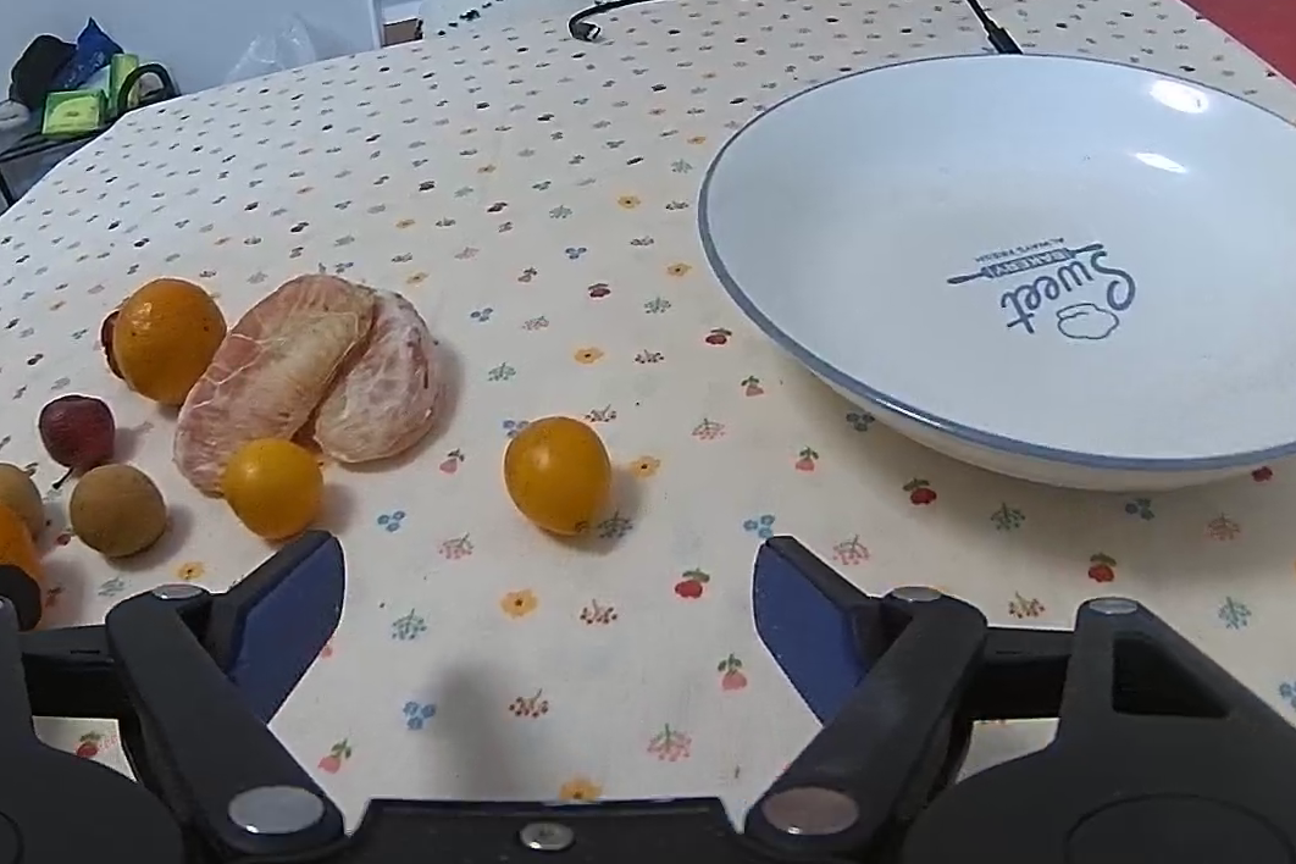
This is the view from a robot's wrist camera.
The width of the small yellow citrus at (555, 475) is 1 inch.
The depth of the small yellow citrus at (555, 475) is 8 inches.
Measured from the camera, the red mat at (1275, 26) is 15 inches away.
